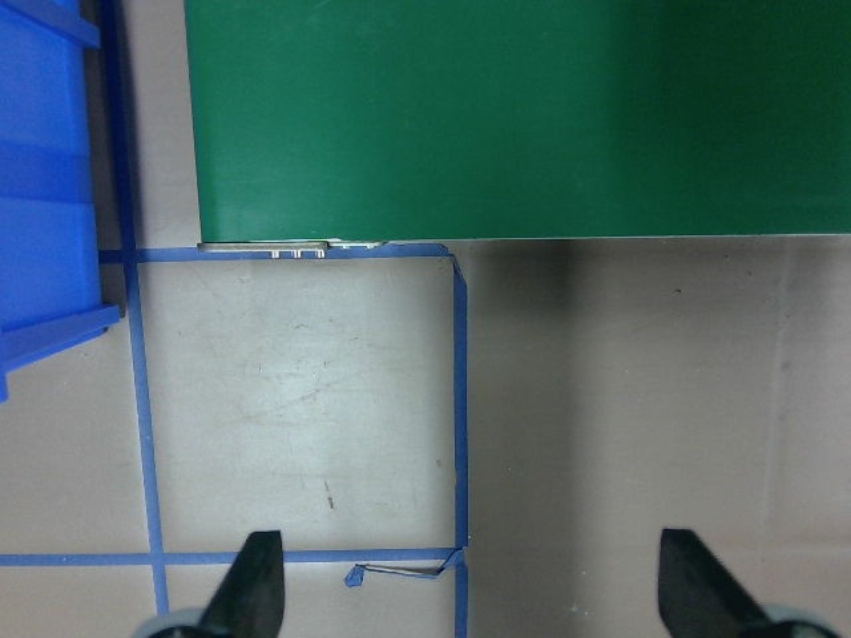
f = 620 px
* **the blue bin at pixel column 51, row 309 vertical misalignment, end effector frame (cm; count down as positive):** -4
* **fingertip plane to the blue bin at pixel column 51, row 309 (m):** 0.23
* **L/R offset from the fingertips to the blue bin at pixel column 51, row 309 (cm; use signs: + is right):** -25
